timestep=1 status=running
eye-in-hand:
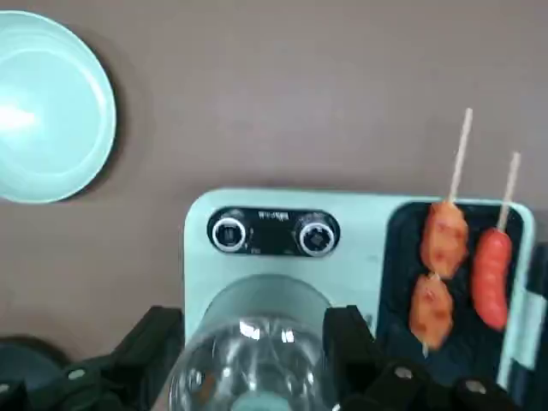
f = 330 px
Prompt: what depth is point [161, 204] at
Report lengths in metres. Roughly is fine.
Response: 0.39 m

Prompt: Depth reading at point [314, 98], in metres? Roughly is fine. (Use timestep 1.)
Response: 0.37 m

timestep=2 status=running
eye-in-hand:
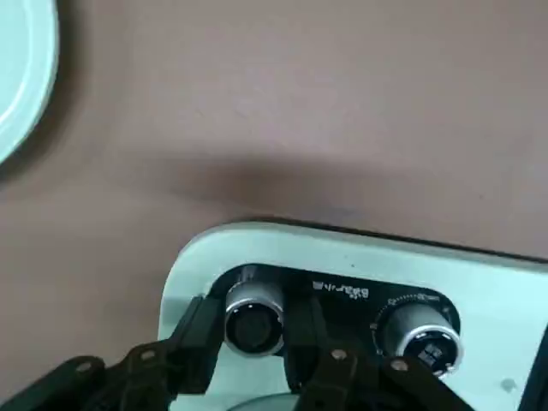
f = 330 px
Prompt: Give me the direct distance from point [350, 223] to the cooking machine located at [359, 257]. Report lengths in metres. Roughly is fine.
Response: 0.06 m

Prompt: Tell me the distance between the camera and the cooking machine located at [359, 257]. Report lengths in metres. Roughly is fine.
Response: 0.17 m

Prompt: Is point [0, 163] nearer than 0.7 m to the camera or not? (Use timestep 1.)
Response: Yep

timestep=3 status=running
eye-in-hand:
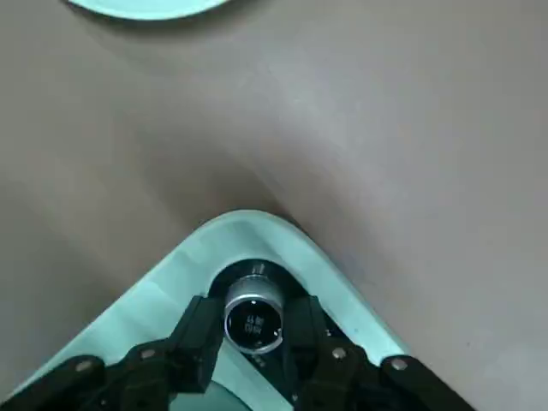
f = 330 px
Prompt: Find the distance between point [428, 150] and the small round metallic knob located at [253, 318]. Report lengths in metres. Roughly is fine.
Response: 0.15 m

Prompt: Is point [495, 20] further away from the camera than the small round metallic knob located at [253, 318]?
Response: Yep

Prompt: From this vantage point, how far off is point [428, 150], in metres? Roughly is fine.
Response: 0.21 m

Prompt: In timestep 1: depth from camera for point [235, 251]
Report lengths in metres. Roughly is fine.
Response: 0.34 m

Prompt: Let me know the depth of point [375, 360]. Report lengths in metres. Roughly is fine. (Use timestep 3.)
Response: 0.18 m

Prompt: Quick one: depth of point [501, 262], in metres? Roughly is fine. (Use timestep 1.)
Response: 0.32 m

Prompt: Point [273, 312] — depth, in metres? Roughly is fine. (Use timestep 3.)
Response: 0.16 m

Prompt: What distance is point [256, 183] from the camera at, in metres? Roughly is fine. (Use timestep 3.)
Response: 0.22 m

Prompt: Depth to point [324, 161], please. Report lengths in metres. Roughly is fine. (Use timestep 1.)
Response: 0.38 m

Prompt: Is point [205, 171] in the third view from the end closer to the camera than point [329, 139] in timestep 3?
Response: Nope

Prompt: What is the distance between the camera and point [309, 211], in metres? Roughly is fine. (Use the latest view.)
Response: 0.22 m

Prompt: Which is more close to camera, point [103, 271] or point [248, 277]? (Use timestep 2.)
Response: Point [248, 277]

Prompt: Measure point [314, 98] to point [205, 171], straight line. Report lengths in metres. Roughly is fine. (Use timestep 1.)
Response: 0.15 m

